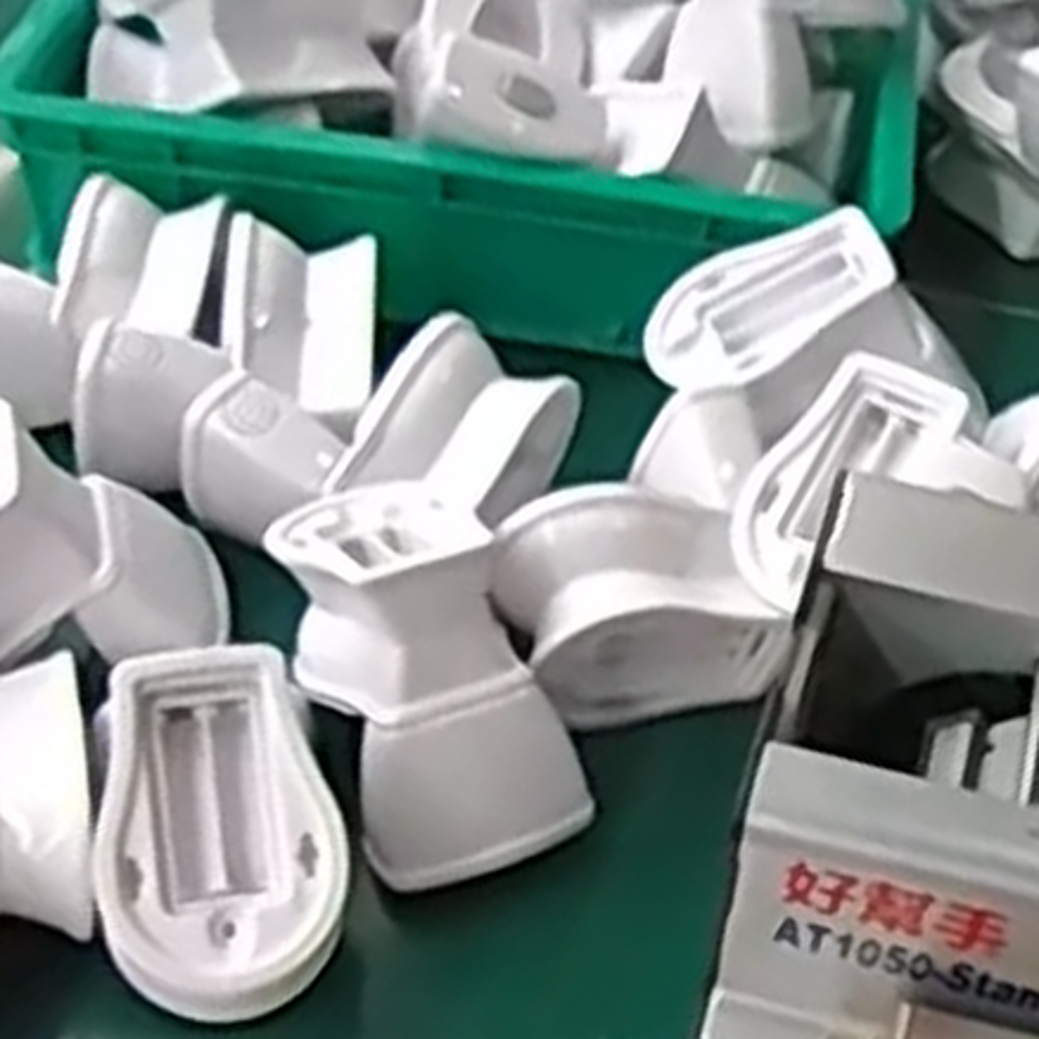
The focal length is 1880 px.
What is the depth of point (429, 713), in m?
0.528
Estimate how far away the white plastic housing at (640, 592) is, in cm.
59.3
